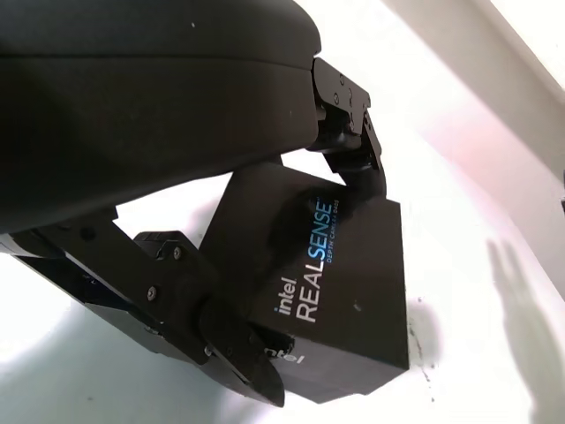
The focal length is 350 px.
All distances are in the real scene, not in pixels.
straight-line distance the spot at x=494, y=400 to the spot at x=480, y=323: 3.5 inches
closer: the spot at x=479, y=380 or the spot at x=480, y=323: The spot at x=479, y=380
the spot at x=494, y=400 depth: 12.2 inches
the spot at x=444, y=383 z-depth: 11.2 inches
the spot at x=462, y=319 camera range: 14.3 inches
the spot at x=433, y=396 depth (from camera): 10.5 inches
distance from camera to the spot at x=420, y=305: 13.0 inches
